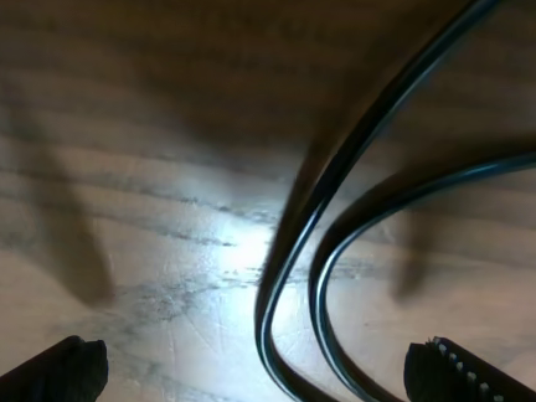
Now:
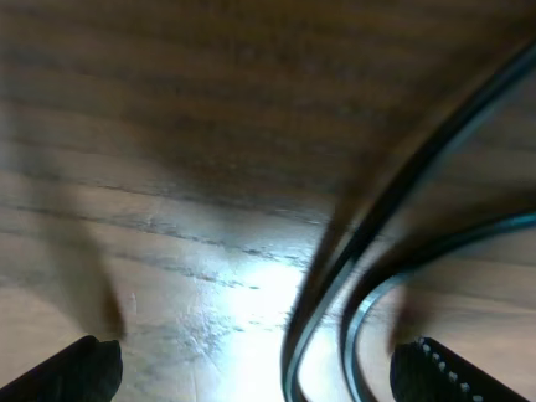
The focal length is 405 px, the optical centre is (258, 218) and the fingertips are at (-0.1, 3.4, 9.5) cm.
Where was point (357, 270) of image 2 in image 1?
[321, 226]
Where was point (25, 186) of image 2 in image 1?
[3, 147]
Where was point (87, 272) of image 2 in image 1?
[67, 234]
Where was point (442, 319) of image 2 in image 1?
[404, 273]
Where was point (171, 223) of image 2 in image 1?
[147, 182]
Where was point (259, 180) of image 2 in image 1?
[228, 137]
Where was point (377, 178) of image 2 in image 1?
[337, 135]
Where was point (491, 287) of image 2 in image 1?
[447, 240]
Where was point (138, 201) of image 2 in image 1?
[114, 161]
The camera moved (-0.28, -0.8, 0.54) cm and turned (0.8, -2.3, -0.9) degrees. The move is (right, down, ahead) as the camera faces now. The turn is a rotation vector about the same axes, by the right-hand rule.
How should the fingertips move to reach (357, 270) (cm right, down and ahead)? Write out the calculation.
Same point in image 1: (321, 226)
Lens distortion: small
Without the rotation = (321, 226) rotated by (-0.8, 2.3, 0.9) degrees = (338, 233)
Parallax in y = 233 − 270 = -37 px
Pixels from centre = 233 − 218 = 15 px
Depth = (focal length × move down − pixels from centre × move ahead) ÷ parallax = (405 × (-0.8) − 15 × 0.54) ÷ (-37) = (-324 − 8.1) ÷ (-37) = -332.1 ÷ (-37) = 9.0 cm
Right of the camera = (x − centre x) × depth ÷ focal length = (357 − 258) × 9.0 ÷ 405 = 2.2 cm
Down from the camera = (y − centre y) × depth ÷ focal length = (270 − 218) × 9.0 ÷ 405 = 1.2 cm
From the fingertips = (right, down, depth) − fingertips = (2.2, 1.2, 9.0) − (-0.1, 3.4, 9.5) = (2.3, -2.2, -0.5) cm
Between the fingers? no
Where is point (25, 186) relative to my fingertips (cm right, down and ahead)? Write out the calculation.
Same point in image 1: (3, 147)
Lens distortion: small
Without the rotation = (3, 147) rotated by (-0.8, 2.3, 0.9) degrees = (27, 151)
Parallax in y = 151 − 186 = -35 px
Pixels from centre = 151 − 218 = -67 px
Depth = (focal length × move down − pixels from centre × move ahead) ÷ parallax = (405 × (-0.8) − (-67) × 0.54) ÷ (-35) = (-324 − (-36.18)) ÷ (-35) = -287.82 ÷ (-35) = 8.2 cm
Right of the camera = (x − centre x) × depth ÷ focal length = (25 − 258) × 8.2 ÷ 405 = -4.7 cm
Down from the camera = (y − centre y) × depth ÷ focal length = (186 − 218) × 8.2 ÷ 405 = -0.6 cm
From the fingertips = (right, down, depth) − fingertips = (-4.7, -0.6, 8.2) − (-0.1, 3.4, 9.5) = (-4.6, -4.0, -1.3) cm
Between the fingers? no
